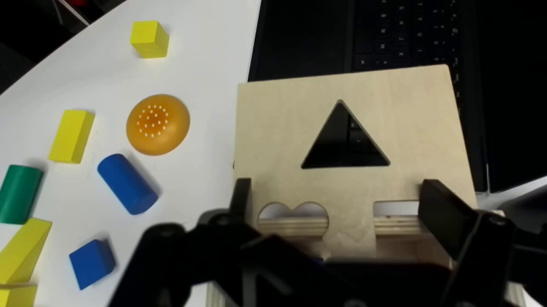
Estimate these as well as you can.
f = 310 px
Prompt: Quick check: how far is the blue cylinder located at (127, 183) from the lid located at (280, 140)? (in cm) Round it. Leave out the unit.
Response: 19

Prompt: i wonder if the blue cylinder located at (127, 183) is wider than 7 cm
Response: no

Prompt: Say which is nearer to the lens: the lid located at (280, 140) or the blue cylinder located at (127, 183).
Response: lid

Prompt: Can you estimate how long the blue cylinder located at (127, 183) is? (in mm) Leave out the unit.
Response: 66

